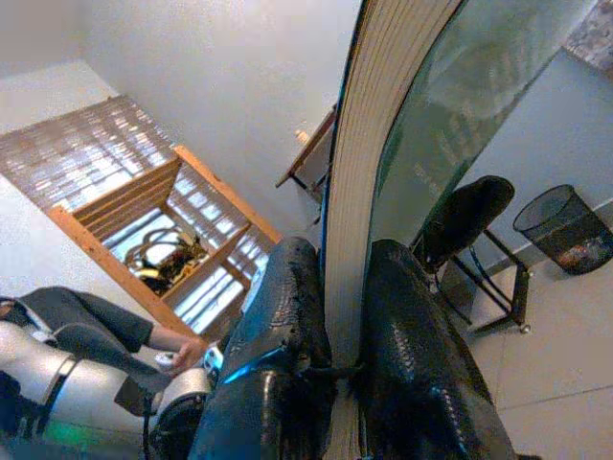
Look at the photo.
Of the spot at pixel 397,333 and the spot at pixel 461,108, which is a longer way from the camera?
=> the spot at pixel 461,108
Can you tell how far the spot at pixel 346,426 is from the camera? A rough figure will do. Say it as you would aloud.
=> seven centimetres
Is the separation between the spot at pixel 370,272 and the camera under 4 centimetres? (yes/no)
=> no
What's the depth to the spot at pixel 495,114? A rough figure will do. Say it as you would aloud.
=> twelve centimetres
